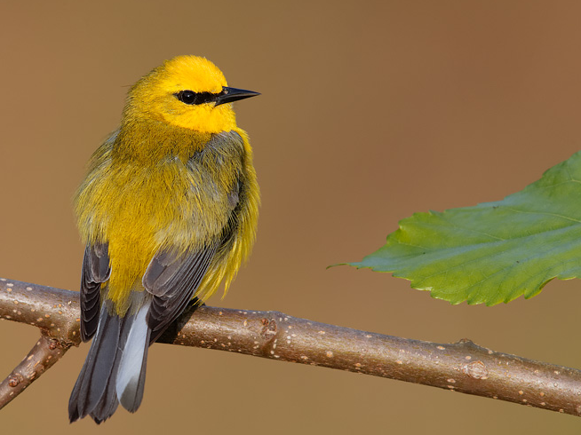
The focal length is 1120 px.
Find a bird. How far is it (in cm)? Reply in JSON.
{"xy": [159, 223], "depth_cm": 31.3}
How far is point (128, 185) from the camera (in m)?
0.323
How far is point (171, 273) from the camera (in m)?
0.305
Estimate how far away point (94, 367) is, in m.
0.287
